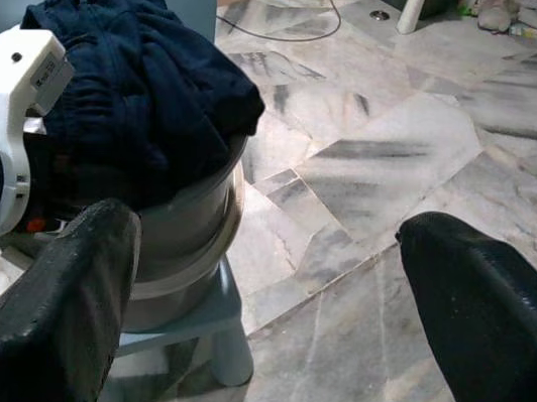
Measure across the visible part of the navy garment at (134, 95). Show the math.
Actual size ≈ 21.0 cm
Edges: (40, 4), (214, 171)
Size in the image = √((214 − 40)² + (171 − 4)²) = 241 px
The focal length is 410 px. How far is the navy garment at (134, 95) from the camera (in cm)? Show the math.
Depth = focal length × actual size / size in the image = 410 × 21.0 / 241 = 35.7 cm
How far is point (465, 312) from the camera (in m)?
0.07
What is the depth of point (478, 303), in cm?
7.1
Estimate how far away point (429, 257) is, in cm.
8.7
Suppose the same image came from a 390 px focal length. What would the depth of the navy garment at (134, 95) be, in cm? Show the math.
Depth = focal length × actual size / size in the image = 390 × 21.0 / 241 = 34.0 cm
